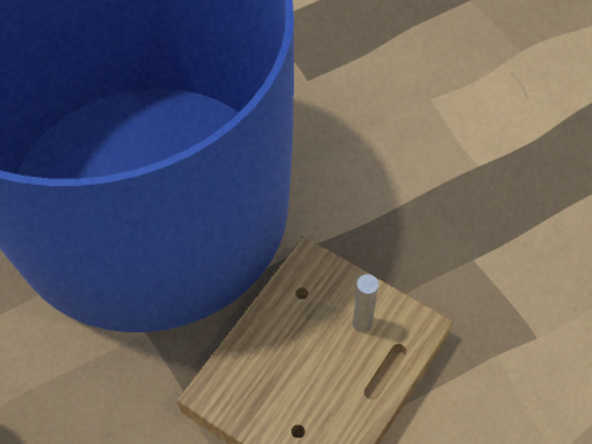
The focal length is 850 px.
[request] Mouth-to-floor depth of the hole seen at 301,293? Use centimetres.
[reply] 0.6 cm
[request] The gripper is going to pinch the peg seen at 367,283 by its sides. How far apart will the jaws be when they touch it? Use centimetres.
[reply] 0.7 cm
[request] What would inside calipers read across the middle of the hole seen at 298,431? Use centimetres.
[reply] 0.5 cm
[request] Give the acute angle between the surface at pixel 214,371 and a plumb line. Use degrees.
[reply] 90 degrees
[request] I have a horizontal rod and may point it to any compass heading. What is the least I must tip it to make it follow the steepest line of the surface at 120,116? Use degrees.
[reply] 0 degrees
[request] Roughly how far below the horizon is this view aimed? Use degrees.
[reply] 59 degrees
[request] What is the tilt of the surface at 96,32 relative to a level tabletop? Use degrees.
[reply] 88 degrees
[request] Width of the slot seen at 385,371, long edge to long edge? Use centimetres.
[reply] 0.6 cm
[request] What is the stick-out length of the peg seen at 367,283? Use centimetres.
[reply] 3.3 cm
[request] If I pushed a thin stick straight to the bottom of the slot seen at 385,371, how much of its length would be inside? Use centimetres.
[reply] 0.6 cm
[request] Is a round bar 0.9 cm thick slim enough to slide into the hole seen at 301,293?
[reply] No
